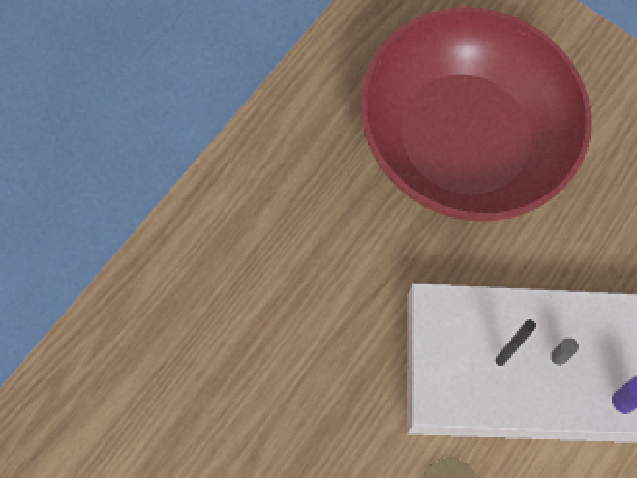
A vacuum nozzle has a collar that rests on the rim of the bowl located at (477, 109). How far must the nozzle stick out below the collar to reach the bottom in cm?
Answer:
2.3 cm
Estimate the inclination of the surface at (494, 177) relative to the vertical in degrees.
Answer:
89°
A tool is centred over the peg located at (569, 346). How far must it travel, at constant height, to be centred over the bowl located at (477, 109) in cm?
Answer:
10.7 cm
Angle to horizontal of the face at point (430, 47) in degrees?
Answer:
47°
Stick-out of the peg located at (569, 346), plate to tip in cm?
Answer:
1.6 cm
